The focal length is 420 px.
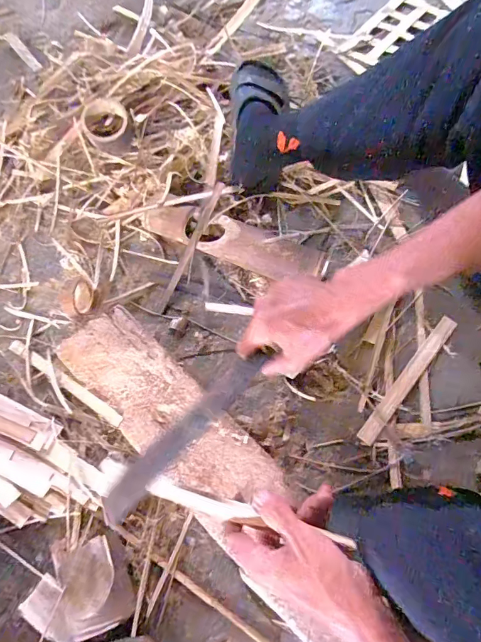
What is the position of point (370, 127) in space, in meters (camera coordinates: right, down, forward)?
(0.216, -0.322, 0.687)

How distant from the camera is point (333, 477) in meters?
0.58

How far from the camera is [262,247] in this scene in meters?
0.64

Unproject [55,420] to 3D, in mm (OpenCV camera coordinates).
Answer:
(-268, 145, 617)

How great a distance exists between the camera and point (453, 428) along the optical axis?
0.59 m

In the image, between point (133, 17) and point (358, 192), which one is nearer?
point (358, 192)

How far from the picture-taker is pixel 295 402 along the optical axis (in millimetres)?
612

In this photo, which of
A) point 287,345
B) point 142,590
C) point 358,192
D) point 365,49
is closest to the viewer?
point 287,345

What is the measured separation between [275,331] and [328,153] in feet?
1.55

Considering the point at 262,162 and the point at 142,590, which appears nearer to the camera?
the point at 142,590

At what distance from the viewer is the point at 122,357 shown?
2.000 feet

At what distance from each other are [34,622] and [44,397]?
281 millimetres

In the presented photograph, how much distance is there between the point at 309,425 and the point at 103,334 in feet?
1.07

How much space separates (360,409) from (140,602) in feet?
1.24

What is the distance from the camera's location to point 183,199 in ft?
2.26

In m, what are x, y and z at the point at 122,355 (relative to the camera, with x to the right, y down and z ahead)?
(-0.170, 0.050, 0.610)

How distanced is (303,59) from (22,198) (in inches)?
23.63

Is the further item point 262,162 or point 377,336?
point 262,162

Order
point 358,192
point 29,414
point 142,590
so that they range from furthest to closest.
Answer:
point 358,192
point 29,414
point 142,590

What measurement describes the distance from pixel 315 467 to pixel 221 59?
764 mm

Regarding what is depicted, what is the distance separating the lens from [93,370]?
0.62 meters

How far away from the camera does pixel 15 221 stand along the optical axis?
2.423 feet

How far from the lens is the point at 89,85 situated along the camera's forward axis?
30.83 inches
